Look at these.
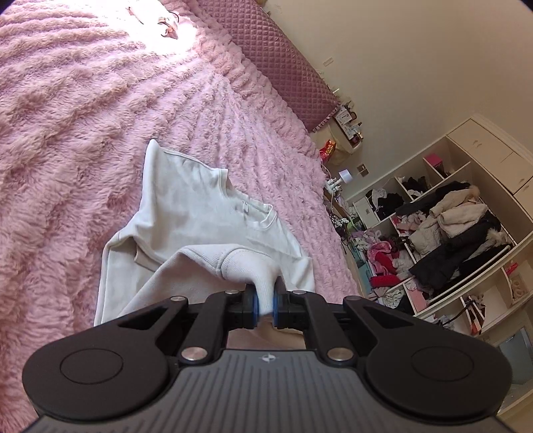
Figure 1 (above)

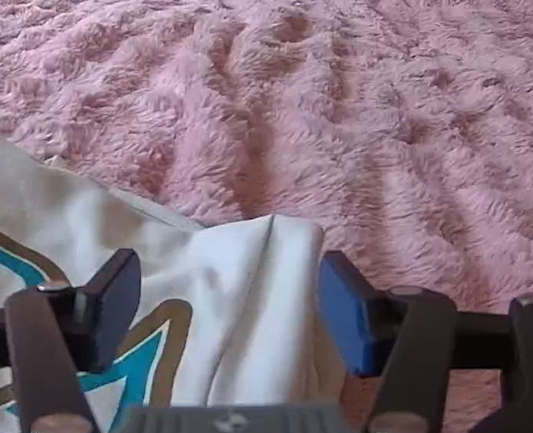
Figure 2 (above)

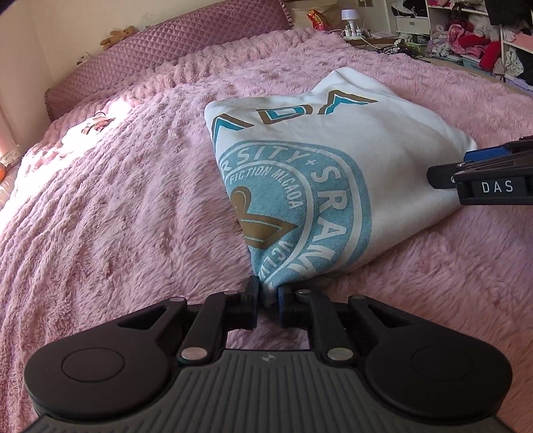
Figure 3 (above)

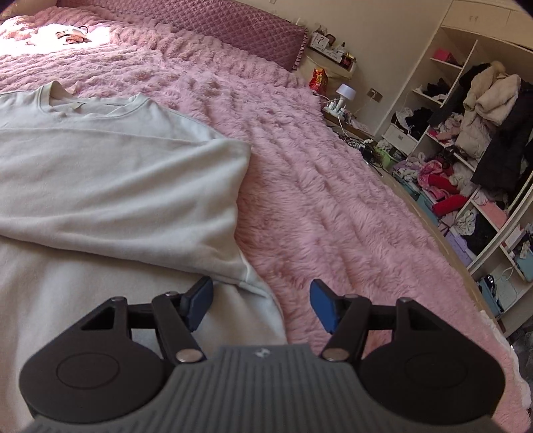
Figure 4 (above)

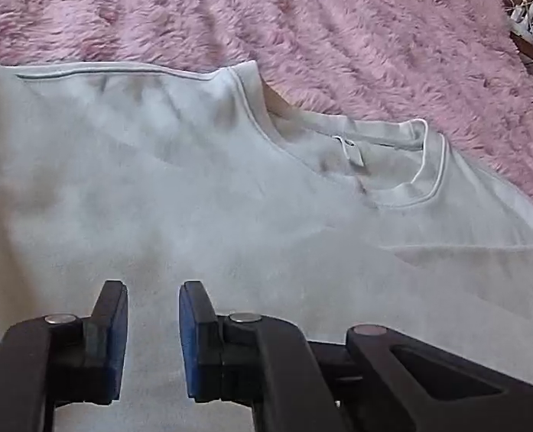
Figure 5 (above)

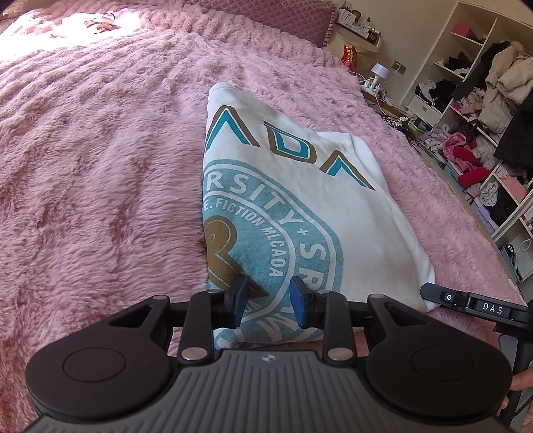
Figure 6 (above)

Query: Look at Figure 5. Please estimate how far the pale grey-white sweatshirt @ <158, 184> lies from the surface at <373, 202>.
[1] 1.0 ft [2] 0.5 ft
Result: 2
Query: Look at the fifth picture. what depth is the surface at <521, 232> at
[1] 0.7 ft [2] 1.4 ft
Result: 2
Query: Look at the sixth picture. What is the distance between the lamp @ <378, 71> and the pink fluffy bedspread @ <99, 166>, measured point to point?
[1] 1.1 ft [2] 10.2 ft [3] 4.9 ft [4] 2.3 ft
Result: 3
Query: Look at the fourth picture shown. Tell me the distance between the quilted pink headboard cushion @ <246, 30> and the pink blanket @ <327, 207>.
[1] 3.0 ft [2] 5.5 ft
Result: 2
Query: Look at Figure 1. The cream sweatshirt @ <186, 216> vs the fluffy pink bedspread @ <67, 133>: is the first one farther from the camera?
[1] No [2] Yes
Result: 2
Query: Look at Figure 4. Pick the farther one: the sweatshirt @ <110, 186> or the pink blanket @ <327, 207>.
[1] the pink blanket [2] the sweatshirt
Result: 1
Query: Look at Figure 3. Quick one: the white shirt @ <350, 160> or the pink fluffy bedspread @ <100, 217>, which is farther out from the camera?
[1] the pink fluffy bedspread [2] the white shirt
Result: 1
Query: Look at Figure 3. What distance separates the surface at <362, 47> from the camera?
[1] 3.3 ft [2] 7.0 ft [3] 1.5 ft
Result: 1
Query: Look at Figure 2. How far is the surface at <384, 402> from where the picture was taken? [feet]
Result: 0.2 ft.
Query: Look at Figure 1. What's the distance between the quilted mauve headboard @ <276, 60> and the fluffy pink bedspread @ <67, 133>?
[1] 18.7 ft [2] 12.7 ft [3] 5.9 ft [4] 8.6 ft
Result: 3
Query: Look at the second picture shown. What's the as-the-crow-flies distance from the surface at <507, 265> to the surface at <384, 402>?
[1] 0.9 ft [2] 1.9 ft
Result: 1
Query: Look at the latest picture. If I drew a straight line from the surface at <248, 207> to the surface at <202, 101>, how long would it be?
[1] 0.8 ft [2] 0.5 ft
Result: 1
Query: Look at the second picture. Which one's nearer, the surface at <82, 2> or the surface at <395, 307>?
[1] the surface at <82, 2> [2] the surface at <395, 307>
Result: 2
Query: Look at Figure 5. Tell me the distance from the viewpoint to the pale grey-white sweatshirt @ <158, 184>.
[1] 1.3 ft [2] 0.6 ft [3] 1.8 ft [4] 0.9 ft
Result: 4
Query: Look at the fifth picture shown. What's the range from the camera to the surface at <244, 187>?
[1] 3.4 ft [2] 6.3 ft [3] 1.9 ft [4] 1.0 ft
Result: 4
